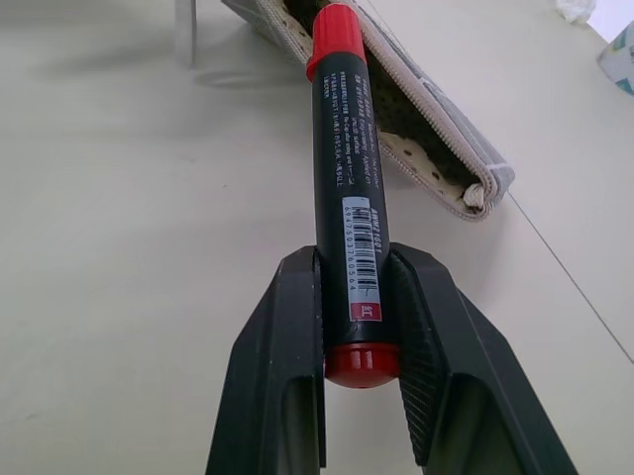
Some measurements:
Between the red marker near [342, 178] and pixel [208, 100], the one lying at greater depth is pixel [208, 100].
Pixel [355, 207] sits 8.9cm from the camera.
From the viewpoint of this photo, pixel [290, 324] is 6.4cm away.
